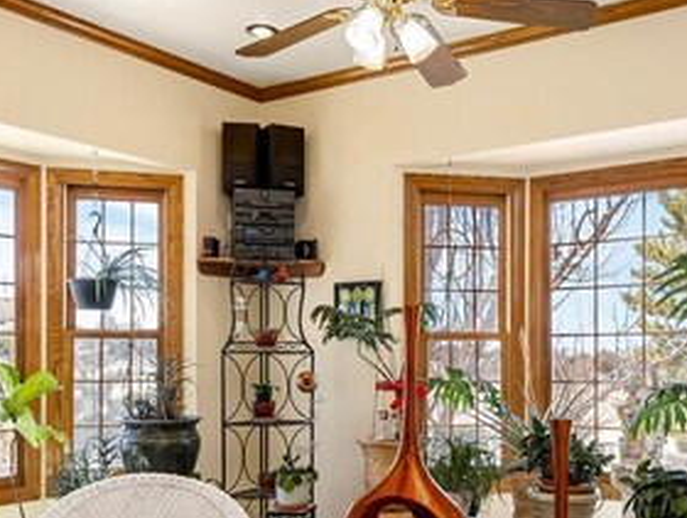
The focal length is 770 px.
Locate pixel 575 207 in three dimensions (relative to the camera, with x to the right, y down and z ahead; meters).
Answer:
(1.38, -0.29, 4.51)

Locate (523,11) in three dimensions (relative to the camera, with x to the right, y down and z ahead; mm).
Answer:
(530, -708, 2286)

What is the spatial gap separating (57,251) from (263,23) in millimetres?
1734

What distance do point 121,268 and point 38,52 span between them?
119cm

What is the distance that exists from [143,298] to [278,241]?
854mm

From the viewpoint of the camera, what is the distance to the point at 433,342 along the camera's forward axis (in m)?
4.55

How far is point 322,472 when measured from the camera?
4612mm

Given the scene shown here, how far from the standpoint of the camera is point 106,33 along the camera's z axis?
4313mm

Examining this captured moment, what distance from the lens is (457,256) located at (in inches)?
182

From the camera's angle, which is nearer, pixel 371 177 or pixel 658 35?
pixel 658 35

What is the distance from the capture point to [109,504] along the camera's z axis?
2528 millimetres

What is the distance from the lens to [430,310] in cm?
422

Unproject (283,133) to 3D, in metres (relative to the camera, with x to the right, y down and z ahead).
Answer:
(-0.35, -0.74, 4.84)

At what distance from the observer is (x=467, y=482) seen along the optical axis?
378 centimetres

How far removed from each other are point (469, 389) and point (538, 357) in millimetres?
710

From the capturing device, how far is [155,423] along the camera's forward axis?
3881 millimetres

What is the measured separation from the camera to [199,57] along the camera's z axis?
4646 mm

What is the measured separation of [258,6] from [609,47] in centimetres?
174

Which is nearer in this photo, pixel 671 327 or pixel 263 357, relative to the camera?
pixel 671 327

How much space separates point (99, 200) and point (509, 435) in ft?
8.90
